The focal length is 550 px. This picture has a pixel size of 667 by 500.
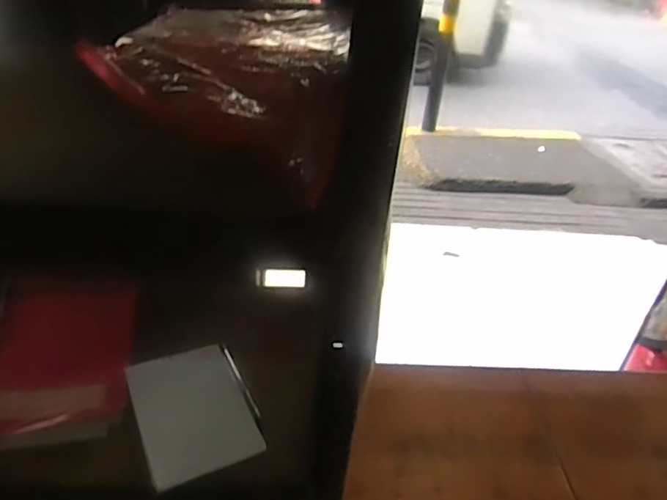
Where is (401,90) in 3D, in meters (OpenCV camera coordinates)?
(0.037, -0.087, 0.297)

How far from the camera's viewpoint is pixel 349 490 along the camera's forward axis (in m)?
0.72

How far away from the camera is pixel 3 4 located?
141.4 centimetres

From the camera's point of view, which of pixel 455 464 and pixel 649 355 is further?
pixel 649 355

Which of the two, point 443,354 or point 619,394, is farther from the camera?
point 443,354

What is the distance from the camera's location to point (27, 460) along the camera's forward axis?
0.49 m

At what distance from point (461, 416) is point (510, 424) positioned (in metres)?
0.08

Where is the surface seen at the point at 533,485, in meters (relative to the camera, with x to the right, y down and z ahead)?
(0.283, 0.334, 0.772)

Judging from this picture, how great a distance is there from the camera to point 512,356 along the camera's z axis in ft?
8.23

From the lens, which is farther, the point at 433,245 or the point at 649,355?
the point at 433,245

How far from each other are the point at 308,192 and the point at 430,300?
2351 mm

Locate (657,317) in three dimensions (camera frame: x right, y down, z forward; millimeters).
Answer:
(966, 200, 1626)

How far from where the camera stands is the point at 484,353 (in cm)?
253.5

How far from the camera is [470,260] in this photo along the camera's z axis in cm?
259.3

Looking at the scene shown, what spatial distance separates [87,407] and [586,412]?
724 millimetres

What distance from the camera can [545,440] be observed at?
32.27 inches

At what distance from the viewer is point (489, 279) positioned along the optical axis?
2.62 metres

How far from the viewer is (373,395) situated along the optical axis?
81.7 cm

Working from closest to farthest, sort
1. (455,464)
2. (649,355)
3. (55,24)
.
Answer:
(455,464), (55,24), (649,355)

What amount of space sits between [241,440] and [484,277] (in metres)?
2.25

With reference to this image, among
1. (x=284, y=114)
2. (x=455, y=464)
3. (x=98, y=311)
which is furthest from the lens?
(x=455, y=464)

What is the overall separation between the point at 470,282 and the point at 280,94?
2.42m

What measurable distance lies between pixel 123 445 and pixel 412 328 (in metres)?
2.15
